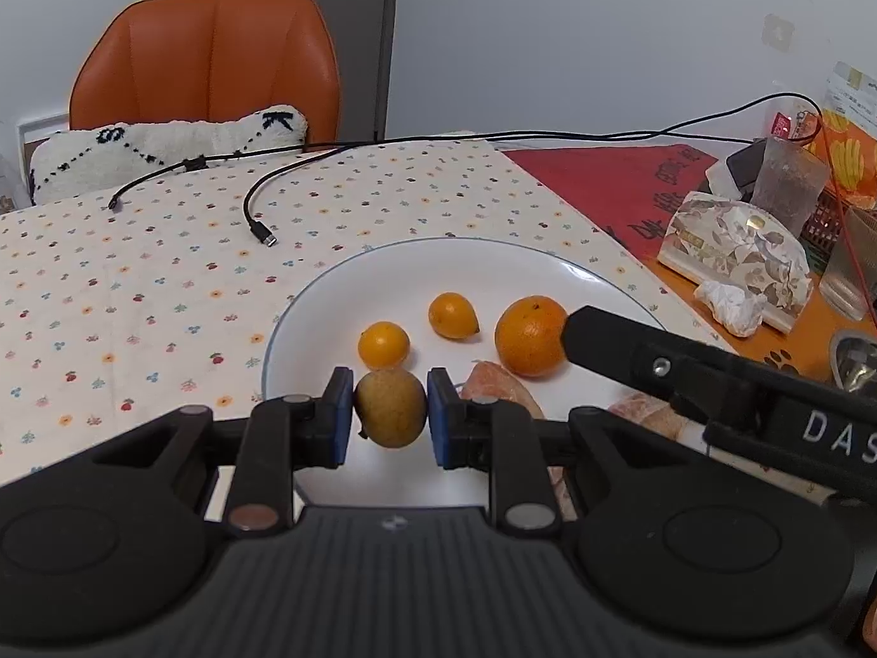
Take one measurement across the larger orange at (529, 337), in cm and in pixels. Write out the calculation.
Actual size ≈ 4.2 cm
Edges: (528, 379), (531, 296)
Size in the image = √((531 − 528)² + (379 − 296)²) = 83 px
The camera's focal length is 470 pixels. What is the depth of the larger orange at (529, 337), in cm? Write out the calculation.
Distance = focal length × actual size / size in the image = 470 × 4.2 / 83 = 23.8 cm
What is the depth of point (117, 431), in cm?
18.9
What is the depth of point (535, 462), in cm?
7.6
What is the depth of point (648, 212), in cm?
43.4
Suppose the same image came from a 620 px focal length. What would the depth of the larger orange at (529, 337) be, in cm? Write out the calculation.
Distance = focal length × actual size / size in the image = 620 × 4.2 / 83 = 31.4 cm
